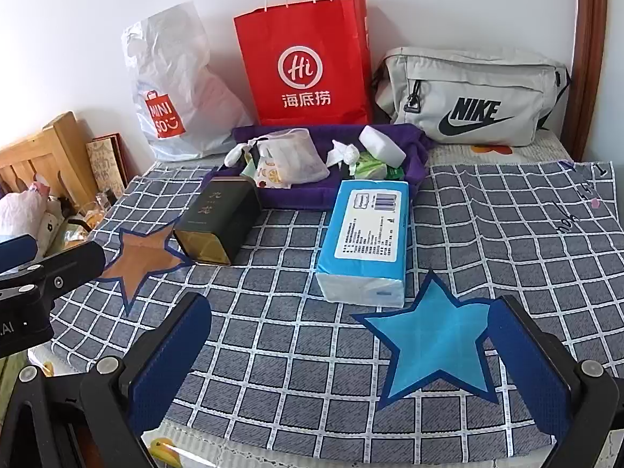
Query: What's the minimum gripper opening that fits around the blue tissue pack?
Result: approx. 88 mm
Query: ok so the purple towel and the blue tissue pack, which one is further away from the camera in this shot
Result: the purple towel
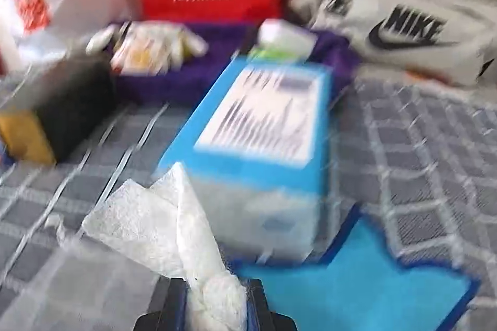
Query: ok so the grey Nike bag and the blue tissue pack, which one is further away from the camera in this shot
Result: the grey Nike bag
